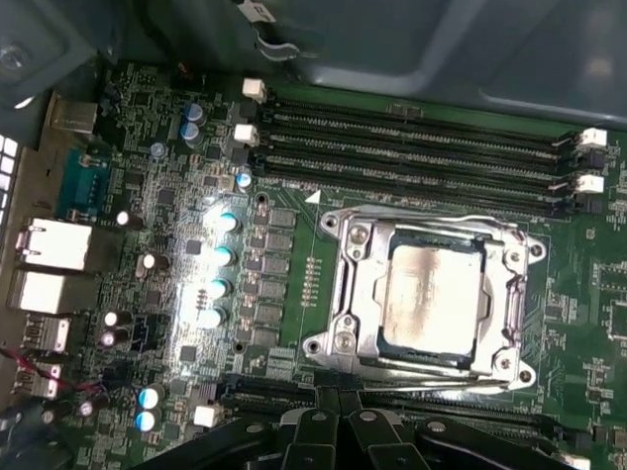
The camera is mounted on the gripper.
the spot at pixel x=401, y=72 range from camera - 7 inches
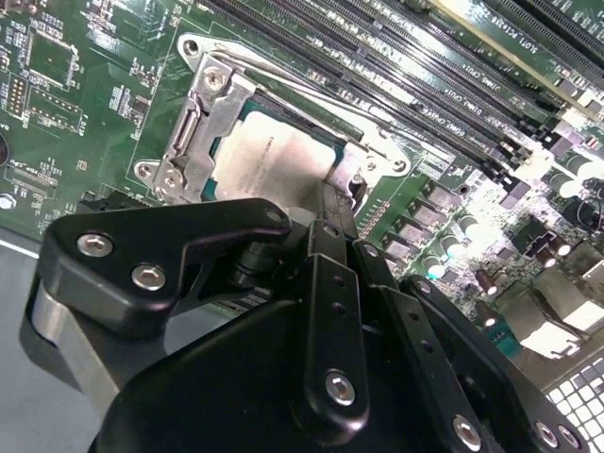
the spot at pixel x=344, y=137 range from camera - 6 inches
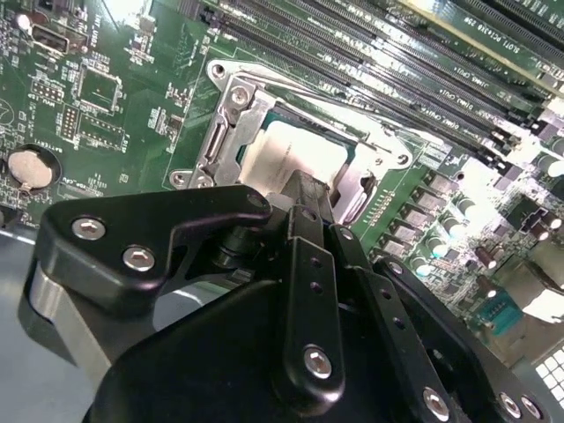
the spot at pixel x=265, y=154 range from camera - 6 inches
